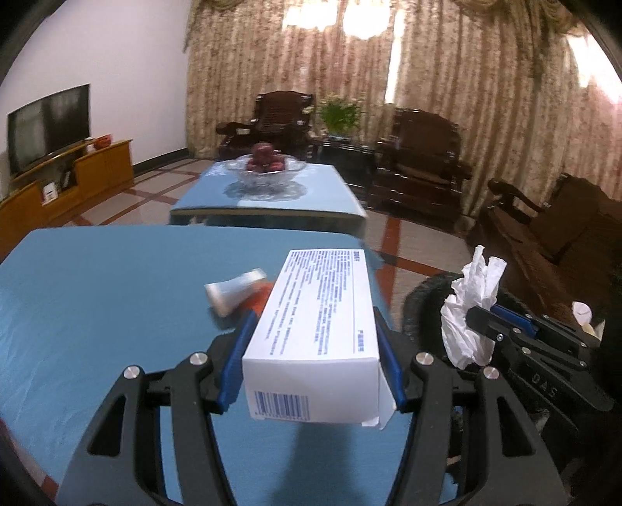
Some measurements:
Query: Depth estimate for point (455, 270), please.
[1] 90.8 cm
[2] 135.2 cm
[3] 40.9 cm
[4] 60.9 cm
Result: 2
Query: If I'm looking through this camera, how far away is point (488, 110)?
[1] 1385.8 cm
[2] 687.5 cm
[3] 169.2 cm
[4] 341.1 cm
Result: 3
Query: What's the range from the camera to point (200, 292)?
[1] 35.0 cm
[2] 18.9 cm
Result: 1
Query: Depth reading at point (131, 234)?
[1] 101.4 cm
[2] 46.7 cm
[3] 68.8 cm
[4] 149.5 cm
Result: 2
